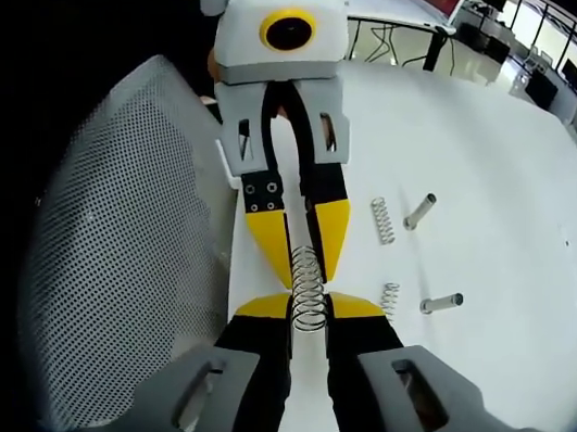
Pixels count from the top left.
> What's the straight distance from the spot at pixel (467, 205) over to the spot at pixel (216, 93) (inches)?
12.7 inches
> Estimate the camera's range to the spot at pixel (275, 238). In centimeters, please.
12.5 centimeters
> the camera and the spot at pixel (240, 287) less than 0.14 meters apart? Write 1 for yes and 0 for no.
0
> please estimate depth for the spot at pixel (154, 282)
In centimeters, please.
17.4 centimeters
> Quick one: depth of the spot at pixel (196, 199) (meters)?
0.240 meters
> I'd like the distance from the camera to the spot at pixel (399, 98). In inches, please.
14.0 inches
